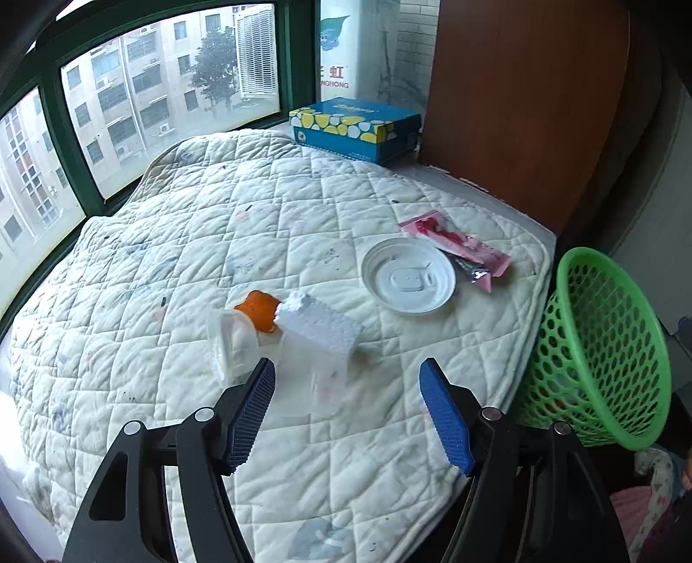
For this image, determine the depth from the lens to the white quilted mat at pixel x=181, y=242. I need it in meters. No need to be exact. 0.32 m.
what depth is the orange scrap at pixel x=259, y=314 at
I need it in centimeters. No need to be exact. 23 cm.
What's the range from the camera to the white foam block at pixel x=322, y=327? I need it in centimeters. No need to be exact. 18 cm.
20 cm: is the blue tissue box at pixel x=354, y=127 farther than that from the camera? Yes.
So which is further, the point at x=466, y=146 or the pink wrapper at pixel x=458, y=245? The point at x=466, y=146.
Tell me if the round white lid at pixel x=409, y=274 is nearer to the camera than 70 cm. Yes.
